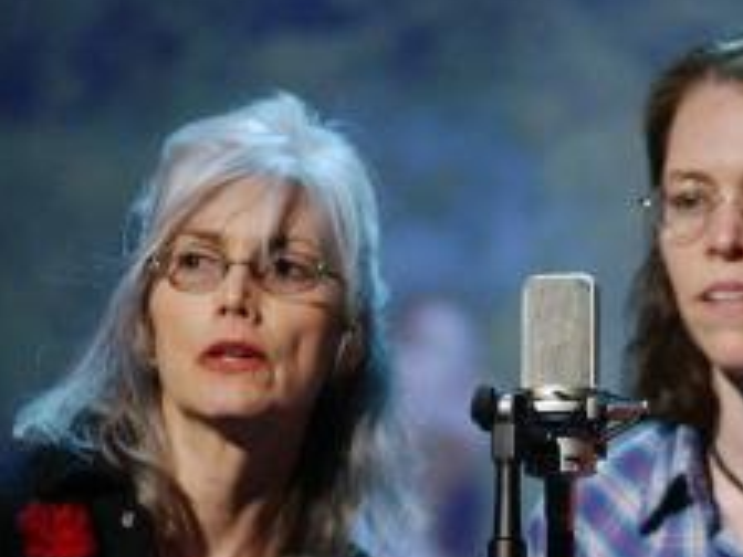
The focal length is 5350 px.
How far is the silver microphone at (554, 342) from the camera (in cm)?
543.0
